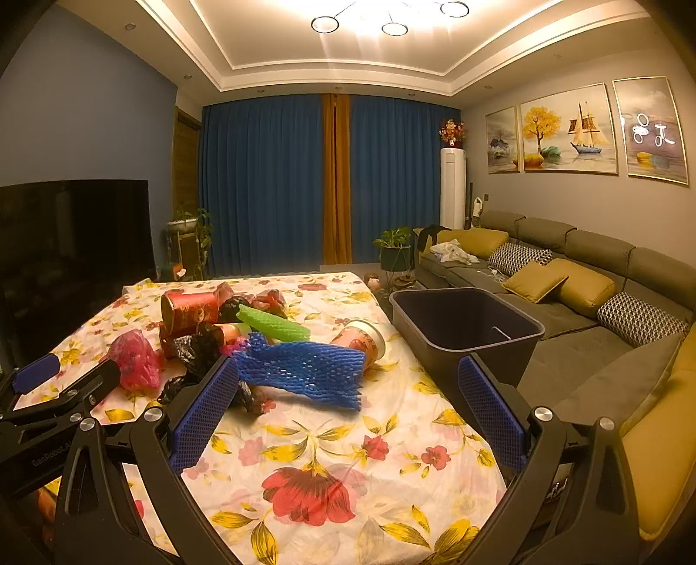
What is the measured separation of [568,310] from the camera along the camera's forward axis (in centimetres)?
129.8

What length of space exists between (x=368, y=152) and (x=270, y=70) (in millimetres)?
1667

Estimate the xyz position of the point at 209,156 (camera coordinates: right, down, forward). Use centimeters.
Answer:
(-179.5, -168.4, 290.7)

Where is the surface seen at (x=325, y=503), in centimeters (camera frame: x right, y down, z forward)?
(-1.9, 19.3, 17.7)

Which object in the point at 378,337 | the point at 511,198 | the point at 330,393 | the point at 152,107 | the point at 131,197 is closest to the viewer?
the point at 330,393

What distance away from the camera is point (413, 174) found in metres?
3.32

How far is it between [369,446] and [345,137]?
3522 mm

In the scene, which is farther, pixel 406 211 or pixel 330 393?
pixel 406 211

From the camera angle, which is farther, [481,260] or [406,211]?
[406,211]

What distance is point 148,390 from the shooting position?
11.63 inches

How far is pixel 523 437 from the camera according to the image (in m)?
0.06

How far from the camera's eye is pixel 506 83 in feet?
6.31

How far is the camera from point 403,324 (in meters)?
0.45

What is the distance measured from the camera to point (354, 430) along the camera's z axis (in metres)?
0.27

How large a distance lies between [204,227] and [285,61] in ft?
6.81

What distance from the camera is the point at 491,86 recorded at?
2.12m

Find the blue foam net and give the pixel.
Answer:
(304, 370)

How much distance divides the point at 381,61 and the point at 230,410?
3424mm

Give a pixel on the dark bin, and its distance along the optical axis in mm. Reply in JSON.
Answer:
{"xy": [465, 321], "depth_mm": 544}
